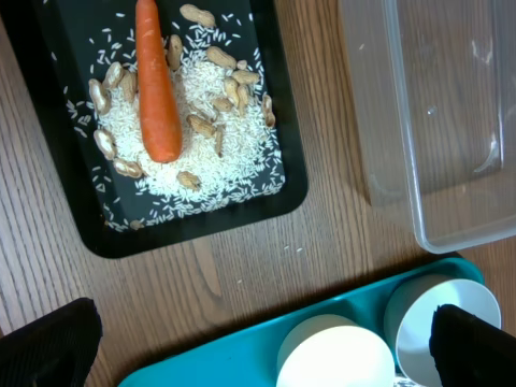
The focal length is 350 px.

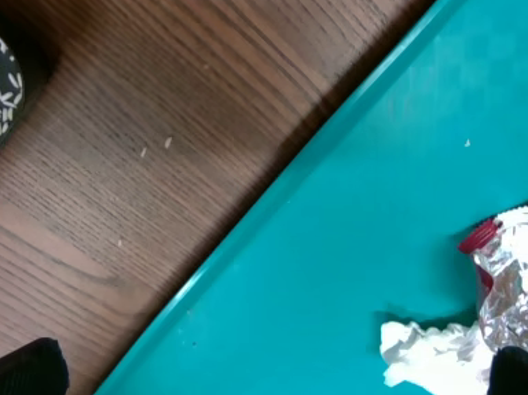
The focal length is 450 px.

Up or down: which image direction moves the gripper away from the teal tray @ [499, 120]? down
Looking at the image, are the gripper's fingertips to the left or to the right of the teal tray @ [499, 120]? left
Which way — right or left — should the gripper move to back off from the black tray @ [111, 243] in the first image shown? right
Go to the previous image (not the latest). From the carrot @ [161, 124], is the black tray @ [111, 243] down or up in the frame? down
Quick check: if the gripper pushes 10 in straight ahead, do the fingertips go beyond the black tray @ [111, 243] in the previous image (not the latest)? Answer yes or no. yes
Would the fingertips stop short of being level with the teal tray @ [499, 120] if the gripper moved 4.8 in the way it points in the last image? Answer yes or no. yes
